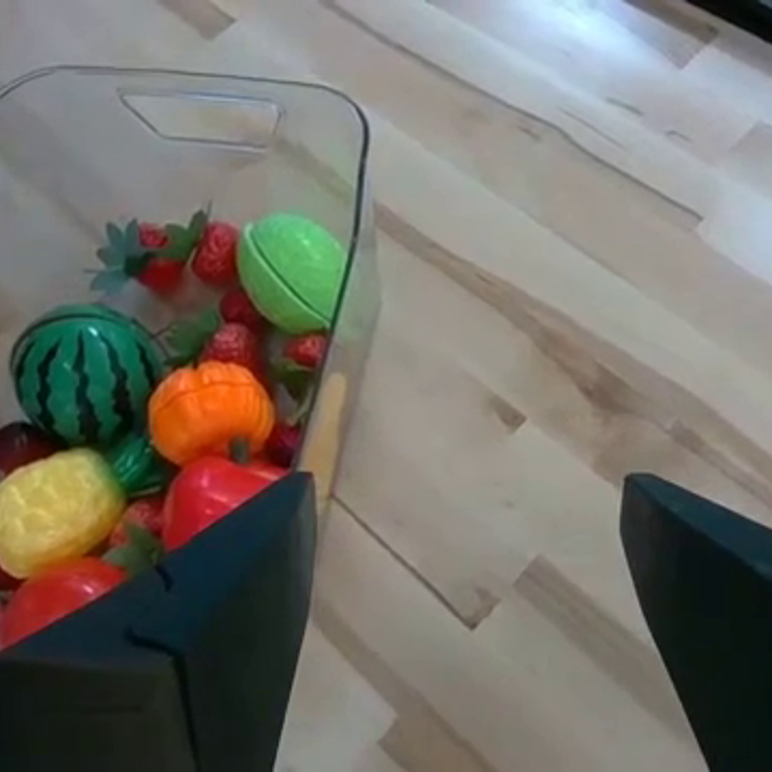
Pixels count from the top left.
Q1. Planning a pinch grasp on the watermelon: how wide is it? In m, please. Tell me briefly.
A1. Probably around 0.058 m.

